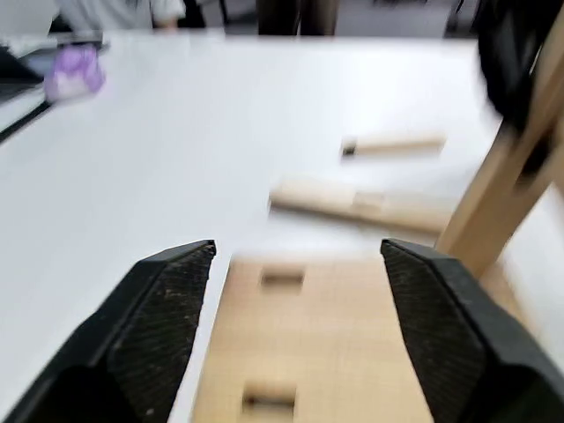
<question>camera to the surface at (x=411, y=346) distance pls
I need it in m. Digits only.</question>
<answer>0.078</answer>
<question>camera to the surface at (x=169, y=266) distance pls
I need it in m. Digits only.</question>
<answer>0.069</answer>
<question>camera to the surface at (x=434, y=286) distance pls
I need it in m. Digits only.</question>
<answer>0.065</answer>
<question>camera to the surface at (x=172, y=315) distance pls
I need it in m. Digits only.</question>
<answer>0.070</answer>
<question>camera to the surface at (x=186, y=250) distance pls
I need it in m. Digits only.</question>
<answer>0.083</answer>
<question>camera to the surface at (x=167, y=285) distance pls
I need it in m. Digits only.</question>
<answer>0.068</answer>
